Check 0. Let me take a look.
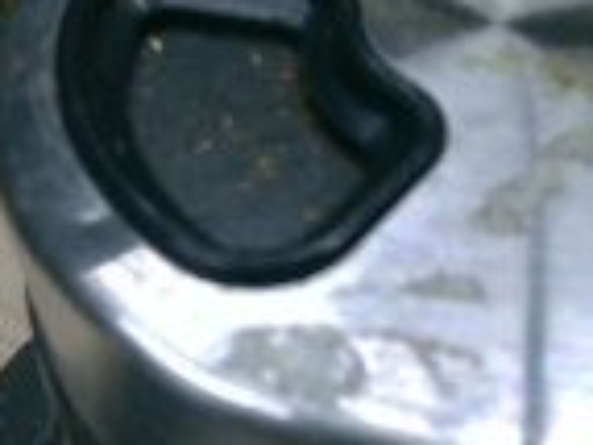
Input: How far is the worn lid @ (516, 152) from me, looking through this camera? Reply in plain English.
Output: Estimated at 2.2 inches.
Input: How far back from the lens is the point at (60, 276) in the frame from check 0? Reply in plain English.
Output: I'd estimate 2.0 inches.
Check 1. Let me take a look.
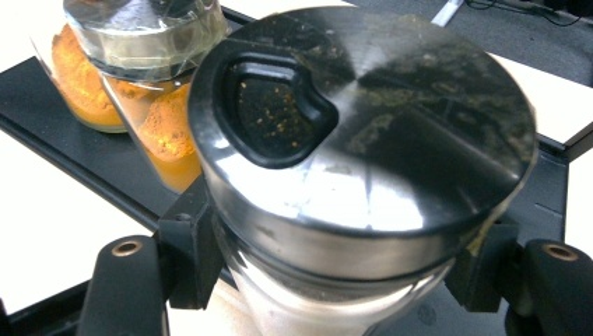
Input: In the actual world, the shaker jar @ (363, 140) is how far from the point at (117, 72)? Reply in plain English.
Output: About 4.5 inches.
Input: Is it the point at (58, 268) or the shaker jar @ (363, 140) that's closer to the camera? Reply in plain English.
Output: That's the shaker jar @ (363, 140).
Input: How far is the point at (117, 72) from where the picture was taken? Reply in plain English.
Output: Depth: 4.8 inches.
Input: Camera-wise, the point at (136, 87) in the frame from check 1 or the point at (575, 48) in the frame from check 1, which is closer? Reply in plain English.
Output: The point at (136, 87) in the frame from check 1.
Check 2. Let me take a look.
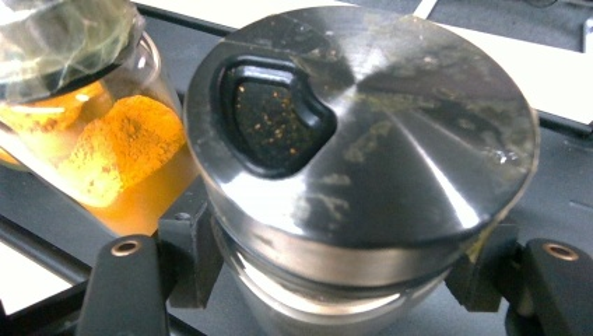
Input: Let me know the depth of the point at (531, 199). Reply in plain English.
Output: It's 7.9 inches away.
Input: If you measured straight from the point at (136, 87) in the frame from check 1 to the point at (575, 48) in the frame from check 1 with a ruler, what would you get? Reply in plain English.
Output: The distance is about 77.3 inches.
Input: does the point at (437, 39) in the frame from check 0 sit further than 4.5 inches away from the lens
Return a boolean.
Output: False
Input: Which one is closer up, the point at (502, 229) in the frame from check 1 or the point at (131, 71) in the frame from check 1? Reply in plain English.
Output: The point at (502, 229) in the frame from check 1 sits closer.
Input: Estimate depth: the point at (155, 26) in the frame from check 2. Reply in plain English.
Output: Around 13.3 inches.
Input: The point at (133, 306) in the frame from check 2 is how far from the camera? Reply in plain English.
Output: I'd say 2.0 inches.
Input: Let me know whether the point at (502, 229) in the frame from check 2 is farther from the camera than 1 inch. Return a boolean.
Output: True
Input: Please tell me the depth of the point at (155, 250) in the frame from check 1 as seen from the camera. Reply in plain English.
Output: It's about 2.6 inches away.
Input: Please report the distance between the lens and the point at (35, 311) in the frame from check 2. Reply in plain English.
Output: 2.4 inches.
